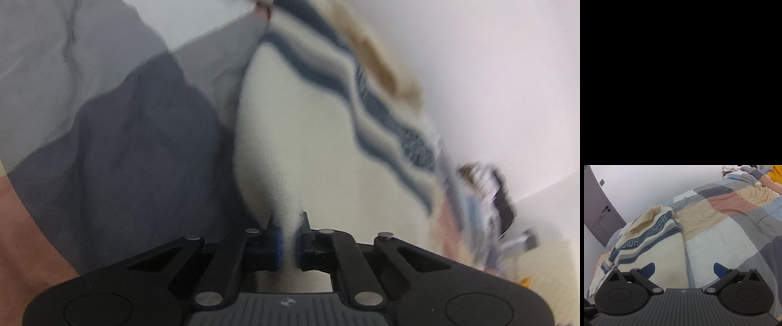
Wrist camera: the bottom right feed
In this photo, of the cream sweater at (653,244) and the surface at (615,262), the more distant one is the surface at (615,262).
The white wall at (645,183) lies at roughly 103.5 centimetres from the camera.
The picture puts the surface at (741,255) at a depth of 20.3 centimetres.
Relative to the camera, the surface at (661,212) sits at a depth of 51.0 centimetres.
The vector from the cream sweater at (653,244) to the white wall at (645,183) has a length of 115.5 centimetres.
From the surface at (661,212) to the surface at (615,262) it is 39.5 centimetres.
